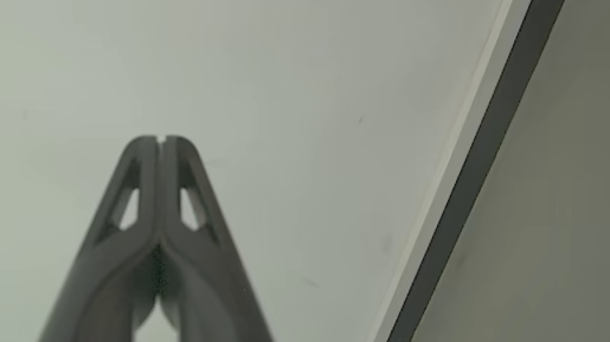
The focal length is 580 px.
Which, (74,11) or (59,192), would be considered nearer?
(74,11)

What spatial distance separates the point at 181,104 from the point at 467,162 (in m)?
0.373

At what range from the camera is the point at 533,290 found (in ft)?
2.555

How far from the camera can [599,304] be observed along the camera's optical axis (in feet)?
2.255

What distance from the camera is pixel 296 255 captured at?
82.6 cm

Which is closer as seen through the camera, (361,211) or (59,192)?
(59,192)

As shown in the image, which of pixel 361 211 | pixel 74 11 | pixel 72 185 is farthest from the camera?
pixel 361 211

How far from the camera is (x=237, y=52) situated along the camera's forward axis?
0.646 metres

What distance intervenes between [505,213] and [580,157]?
14.3 centimetres

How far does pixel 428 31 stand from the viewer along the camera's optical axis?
2.262 ft

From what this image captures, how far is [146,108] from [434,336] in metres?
0.581

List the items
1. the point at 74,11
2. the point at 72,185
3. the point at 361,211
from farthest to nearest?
the point at 361,211 → the point at 72,185 → the point at 74,11

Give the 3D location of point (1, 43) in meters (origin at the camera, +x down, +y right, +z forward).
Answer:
(-0.140, -0.331, 0.575)

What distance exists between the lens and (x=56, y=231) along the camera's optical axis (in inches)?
28.41

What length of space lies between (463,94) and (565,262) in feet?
0.713

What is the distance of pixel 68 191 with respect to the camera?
69.4 centimetres

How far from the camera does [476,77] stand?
73.7 cm

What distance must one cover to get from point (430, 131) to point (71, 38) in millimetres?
449

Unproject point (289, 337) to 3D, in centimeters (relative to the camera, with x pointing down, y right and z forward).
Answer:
(25.0, -2.8, 91.0)

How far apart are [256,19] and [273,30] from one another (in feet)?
0.075

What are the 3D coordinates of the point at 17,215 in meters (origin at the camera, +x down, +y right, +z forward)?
(0.062, -0.370, 0.697)

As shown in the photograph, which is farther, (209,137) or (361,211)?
(361,211)

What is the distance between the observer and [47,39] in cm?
58.5
